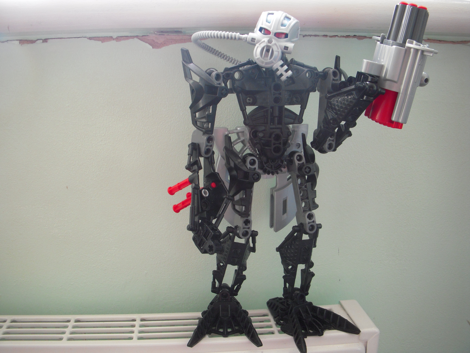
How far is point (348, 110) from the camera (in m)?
0.309
